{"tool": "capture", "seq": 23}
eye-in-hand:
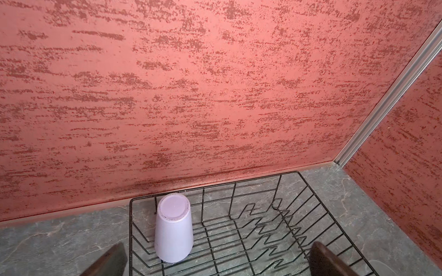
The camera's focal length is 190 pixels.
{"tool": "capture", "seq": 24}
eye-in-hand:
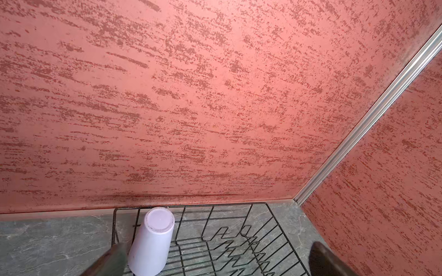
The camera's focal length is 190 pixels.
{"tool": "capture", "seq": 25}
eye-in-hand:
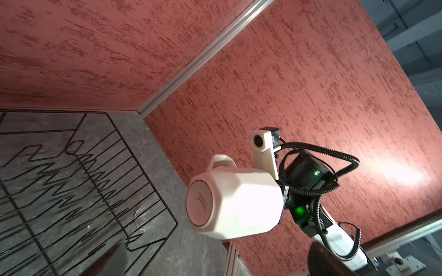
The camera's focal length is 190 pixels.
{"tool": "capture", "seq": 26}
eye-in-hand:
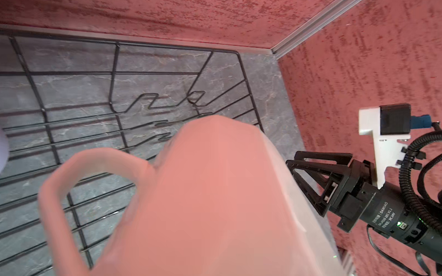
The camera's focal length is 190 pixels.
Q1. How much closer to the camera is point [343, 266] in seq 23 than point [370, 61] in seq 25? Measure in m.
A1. 0.640 m

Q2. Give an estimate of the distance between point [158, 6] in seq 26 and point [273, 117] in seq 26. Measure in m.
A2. ~0.394 m

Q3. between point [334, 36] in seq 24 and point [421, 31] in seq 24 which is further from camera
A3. point [421, 31] in seq 24

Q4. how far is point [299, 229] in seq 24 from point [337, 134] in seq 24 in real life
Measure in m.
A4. ~0.387 m

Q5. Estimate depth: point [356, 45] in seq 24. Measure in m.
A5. ~0.502 m

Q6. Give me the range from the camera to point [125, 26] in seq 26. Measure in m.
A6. ~0.334 m

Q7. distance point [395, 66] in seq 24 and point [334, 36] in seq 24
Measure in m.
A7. ~0.350 m

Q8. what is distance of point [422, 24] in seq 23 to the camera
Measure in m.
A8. ~0.514 m

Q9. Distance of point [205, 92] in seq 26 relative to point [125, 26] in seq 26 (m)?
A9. ~0.185 m

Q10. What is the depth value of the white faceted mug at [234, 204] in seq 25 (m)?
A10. ~0.187 m

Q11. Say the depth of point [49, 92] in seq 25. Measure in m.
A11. ~0.446 m

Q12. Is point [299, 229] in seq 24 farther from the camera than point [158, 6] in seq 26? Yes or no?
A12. yes

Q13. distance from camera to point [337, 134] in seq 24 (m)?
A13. ~0.740 m

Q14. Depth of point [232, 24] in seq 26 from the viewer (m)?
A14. ~0.449 m

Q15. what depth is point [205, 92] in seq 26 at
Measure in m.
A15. ~0.425 m

